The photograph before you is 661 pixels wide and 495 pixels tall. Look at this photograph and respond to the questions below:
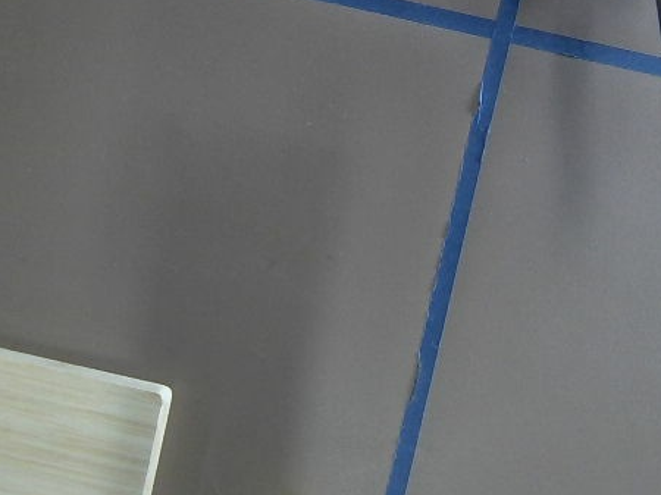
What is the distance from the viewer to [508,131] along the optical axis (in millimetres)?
359

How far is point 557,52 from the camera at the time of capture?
1.166 feet

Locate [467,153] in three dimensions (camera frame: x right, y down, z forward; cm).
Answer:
(7.4, -5.1, 36.1)

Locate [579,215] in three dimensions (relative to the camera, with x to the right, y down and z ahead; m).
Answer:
(0.134, -0.017, 0.358)

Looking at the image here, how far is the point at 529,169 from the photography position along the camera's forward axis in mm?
359

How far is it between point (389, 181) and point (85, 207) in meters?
0.17

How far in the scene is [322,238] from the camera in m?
0.37

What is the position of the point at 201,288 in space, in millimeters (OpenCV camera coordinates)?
(-69, 22, 376)

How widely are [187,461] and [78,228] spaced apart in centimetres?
14.0

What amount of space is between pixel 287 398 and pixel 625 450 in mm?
184

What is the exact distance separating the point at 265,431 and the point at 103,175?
164 millimetres

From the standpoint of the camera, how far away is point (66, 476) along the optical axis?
378mm

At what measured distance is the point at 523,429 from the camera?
36.5cm

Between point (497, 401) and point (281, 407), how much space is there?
117 mm

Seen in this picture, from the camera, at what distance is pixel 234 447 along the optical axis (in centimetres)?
37.7

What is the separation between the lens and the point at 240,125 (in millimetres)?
371

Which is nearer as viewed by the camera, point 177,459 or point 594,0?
point 594,0

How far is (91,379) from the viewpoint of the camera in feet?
1.24

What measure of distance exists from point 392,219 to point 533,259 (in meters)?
0.08
